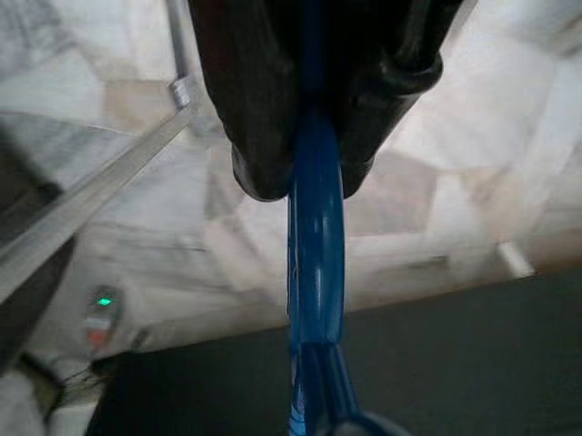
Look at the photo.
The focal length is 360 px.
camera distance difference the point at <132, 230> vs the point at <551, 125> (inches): 7
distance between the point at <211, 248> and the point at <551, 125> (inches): 36
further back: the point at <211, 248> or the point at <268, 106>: point at <211, 248>
